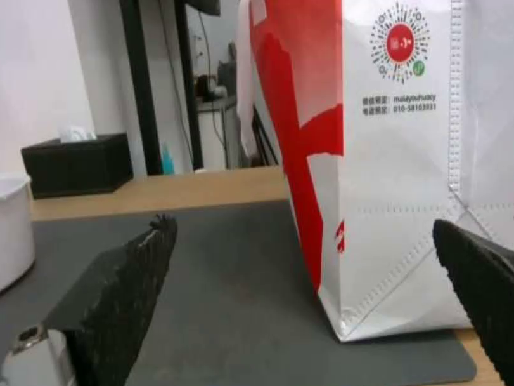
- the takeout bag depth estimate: 24.7 centimetres
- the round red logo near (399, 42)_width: 2.1 centimetres
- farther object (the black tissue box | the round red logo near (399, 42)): The black tissue box
